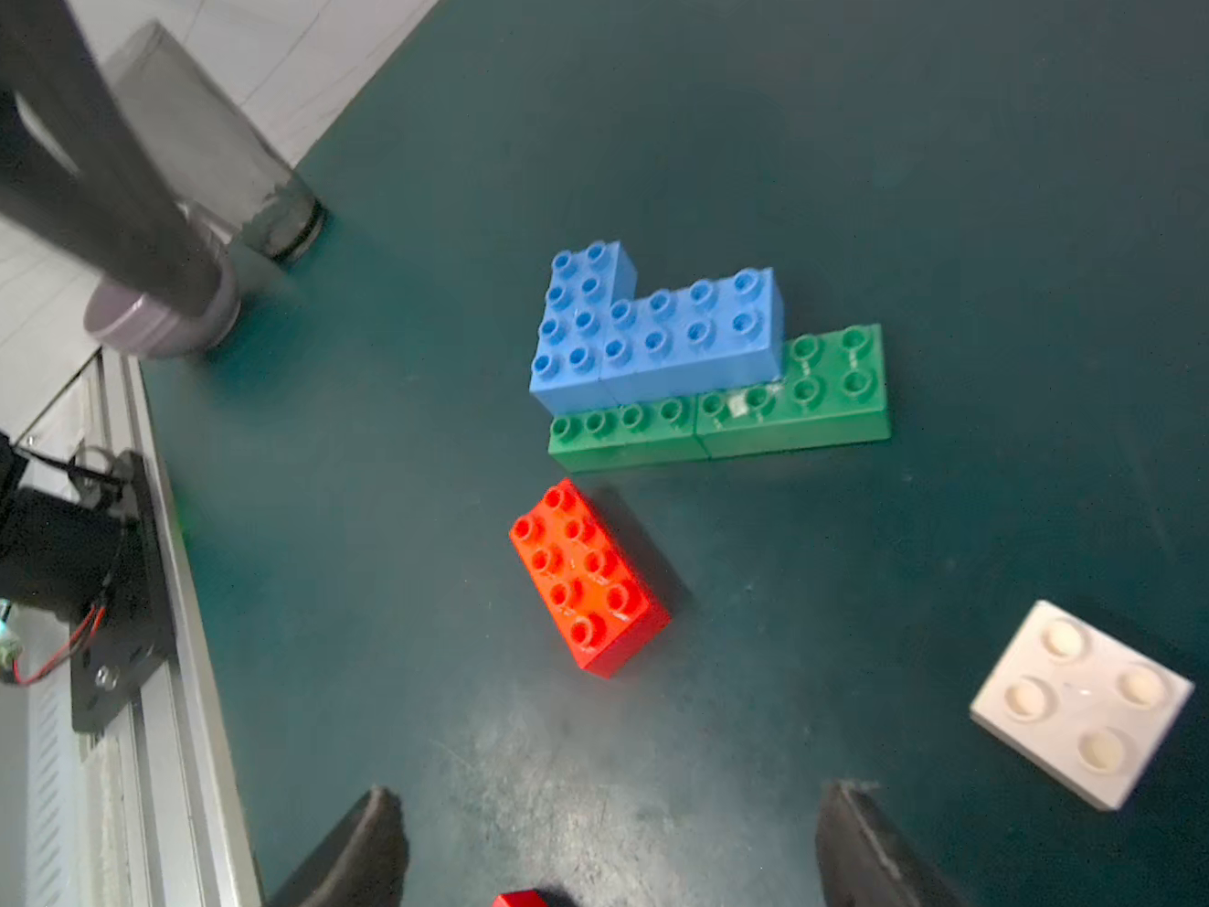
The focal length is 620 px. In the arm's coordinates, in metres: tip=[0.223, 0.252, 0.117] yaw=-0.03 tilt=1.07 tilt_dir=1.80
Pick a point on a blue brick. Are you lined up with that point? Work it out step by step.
Blue brick: at (699, 337)
Spot straight below the gripper: (764, 859)
Offset right in the picture ≈ 0.008 m, ignoring height (the point only appears left of the landing spot because of the viewpoint)
Offset up in the picture ≈ 0.150 m
Picture right, in the arm's axes = (cos(yaw), sin(yaw)) = (cos(-0.03), sin(-0.03)) = (1.000, -0.030)
Picture up, in the arm's axes = (-sin(yaw), cos(yaw)) = (0.030, 1.000)
Move = offset right × picture right + offset up × picture up = 0.008 × (1.000, -0.030) + 0.150 × (0.030, 1.000) = (0.013, 0.150) m
New position = tip + move = (0.223, 0.252) + (0.013, 0.150) = (0.236, 0.402) m
Length of the move = √(0.013² + 0.150²) = 0.151 m
Lined up (within 0.02 m)? 0.151 ≥ 0.02, so no
